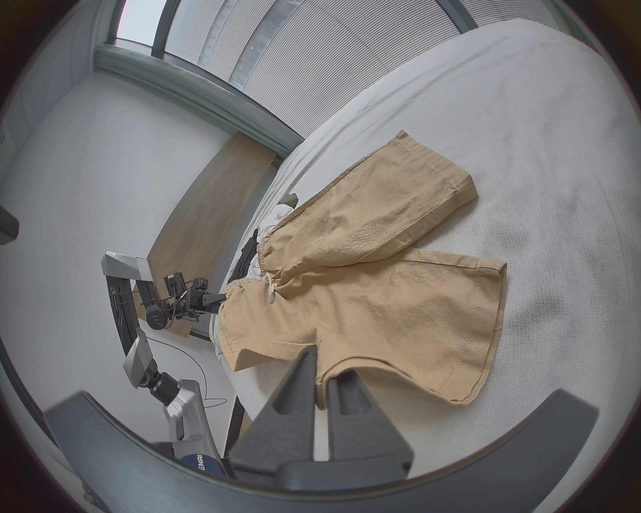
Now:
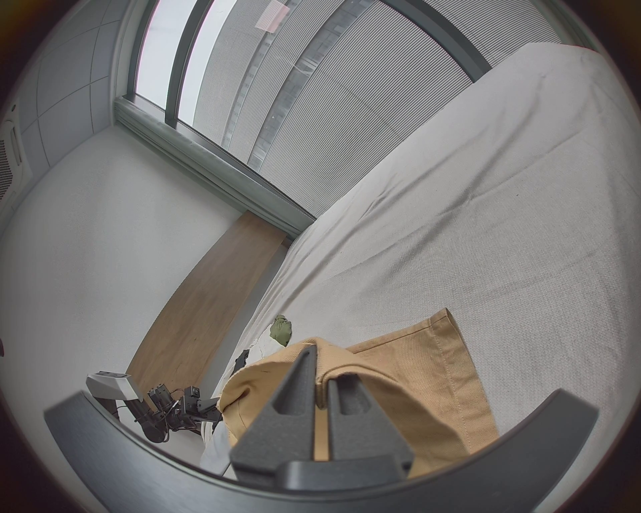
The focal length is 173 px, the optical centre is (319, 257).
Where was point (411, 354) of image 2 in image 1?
[385, 151]
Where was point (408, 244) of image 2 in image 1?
[383, 119]
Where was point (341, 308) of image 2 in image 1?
[339, 162]
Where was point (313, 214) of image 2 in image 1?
[302, 134]
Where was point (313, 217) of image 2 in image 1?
[302, 138]
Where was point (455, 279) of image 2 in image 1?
[407, 123]
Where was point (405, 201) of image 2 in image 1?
[383, 103]
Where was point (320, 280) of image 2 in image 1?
[319, 161]
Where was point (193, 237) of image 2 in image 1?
[187, 158]
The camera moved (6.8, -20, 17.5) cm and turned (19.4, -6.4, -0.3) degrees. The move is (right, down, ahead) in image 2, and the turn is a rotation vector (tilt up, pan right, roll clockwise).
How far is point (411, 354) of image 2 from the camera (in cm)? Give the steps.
Match in image 1: (385, 151)
Lens distortion: too large to triangulate
Depth ≈ 15.3 cm
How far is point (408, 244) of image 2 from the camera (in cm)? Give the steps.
Match in image 1: (383, 119)
Lens distortion: too large to triangulate
Depth ≈ 26.3 cm
